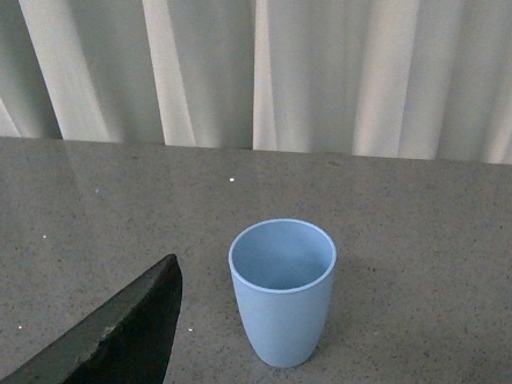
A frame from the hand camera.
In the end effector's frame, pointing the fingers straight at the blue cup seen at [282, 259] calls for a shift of 46 millimeters left and 191 millimeters down.
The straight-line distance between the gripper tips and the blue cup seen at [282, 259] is 302 millimeters.
